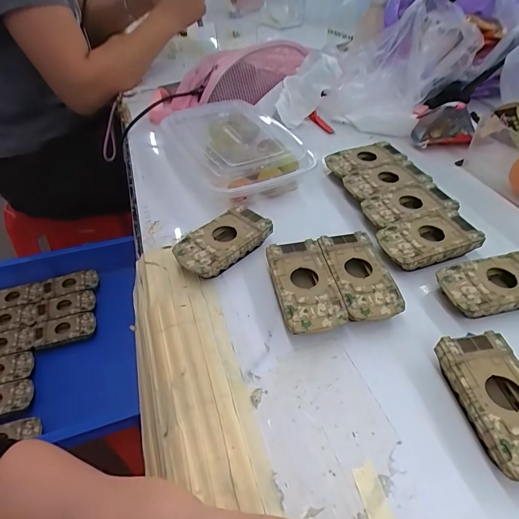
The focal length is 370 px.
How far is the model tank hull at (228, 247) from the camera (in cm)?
37.1
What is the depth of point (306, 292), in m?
0.32
